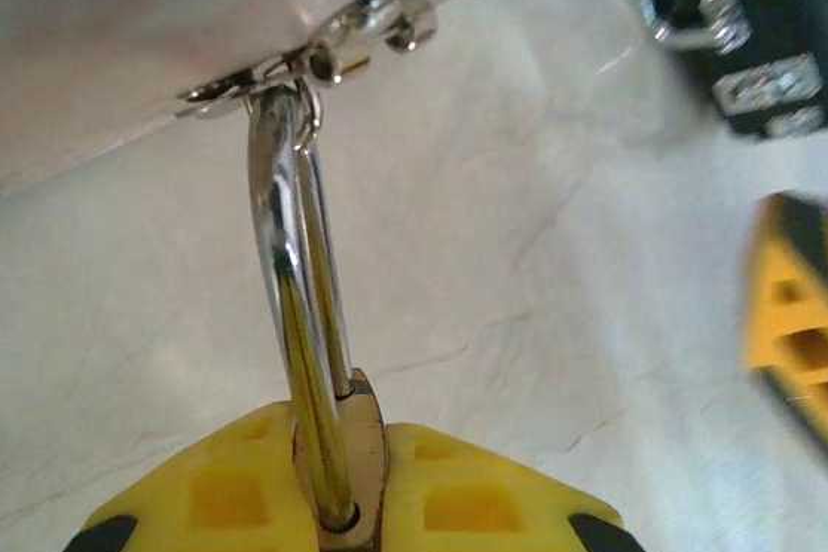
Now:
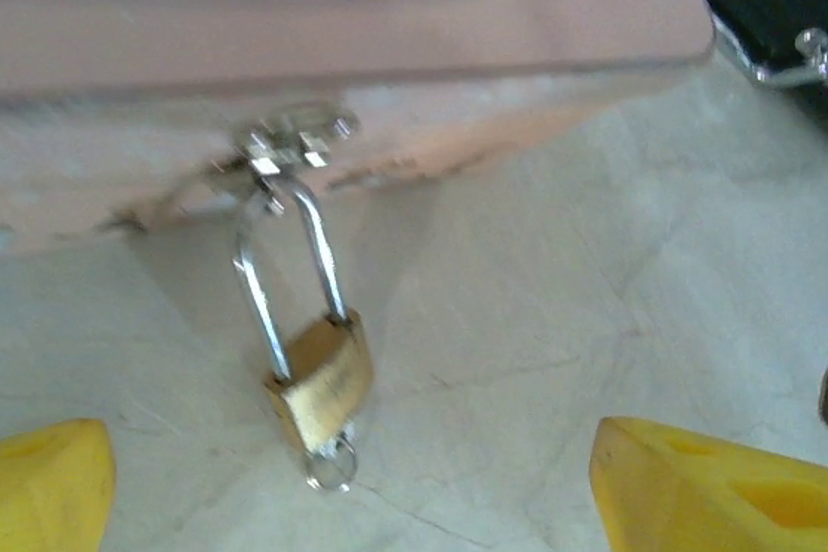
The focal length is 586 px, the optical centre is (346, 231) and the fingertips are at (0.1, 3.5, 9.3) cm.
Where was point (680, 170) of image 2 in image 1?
[581, 128]
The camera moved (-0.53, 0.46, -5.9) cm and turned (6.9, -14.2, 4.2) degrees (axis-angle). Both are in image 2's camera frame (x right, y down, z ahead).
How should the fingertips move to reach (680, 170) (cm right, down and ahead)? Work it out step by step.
Match in image 1: (581, 128)
Lens distortion: small
Without the rotation = (581, 128) rotated by (-6.9, 14.2, -4.2) degrees = (759, 166)
Parallax in x = 759 - 680 = 79 px
Pixels from centre = 759 - 346 = 413 px
Depth = (focal length * move right - pixels from centre * move ahead) / parallax = (586 * (-0.53) - 413 * (-5.9)) / 79 = (-310.58 - (-2436.7)) / 79 = 2126.12 / 79 = 26.9 cm
Right of the camera = (x - centre x) * depth / focal length = (680 - 346) * 26.9 / 586 = 15.3 cm
Down from the camera = (y - centre y) * depth / focal length = (170 - 231) * 26.9 / 586 = -2.8 cm
From the fingertips = (right, down, depth) - fingertips = (15.3, -2.8, 26.9) - (0.1, 3.5, 9.3) = (15.2, -6.3, 17.6) cm
Would closing now pinch that exact spot? no
